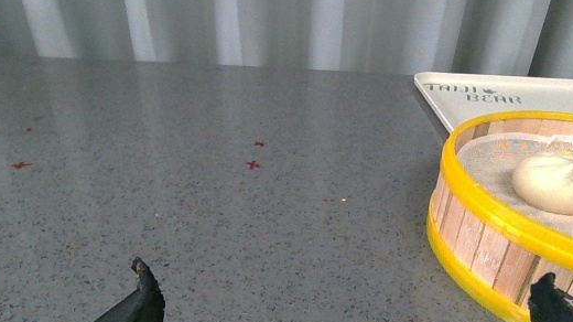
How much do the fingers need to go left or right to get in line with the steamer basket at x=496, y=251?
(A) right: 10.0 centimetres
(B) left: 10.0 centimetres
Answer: A
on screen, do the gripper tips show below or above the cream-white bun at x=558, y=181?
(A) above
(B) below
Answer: B
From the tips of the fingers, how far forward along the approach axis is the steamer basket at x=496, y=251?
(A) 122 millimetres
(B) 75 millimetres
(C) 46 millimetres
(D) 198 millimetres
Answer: A
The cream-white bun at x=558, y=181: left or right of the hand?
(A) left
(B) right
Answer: B
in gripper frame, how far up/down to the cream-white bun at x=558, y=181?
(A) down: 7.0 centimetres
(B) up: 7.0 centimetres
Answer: A
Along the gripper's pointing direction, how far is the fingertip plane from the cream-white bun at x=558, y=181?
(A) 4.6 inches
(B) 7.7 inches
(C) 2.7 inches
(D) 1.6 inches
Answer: B
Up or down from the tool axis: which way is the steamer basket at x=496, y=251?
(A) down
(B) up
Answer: A
